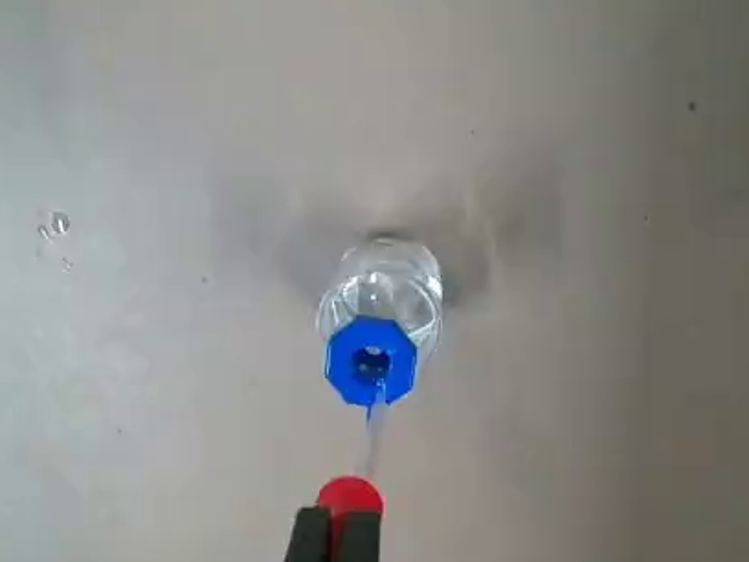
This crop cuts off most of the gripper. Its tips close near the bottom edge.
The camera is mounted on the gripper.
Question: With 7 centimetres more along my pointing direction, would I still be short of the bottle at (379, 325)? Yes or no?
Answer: Yes

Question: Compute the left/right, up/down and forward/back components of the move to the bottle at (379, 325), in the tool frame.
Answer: 0.7 centimetres right / 2.9 centimetres up / 11.7 centimetres forward

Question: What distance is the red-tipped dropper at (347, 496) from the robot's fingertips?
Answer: About 1.1 centimetres

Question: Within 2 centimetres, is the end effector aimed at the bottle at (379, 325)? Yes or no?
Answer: No

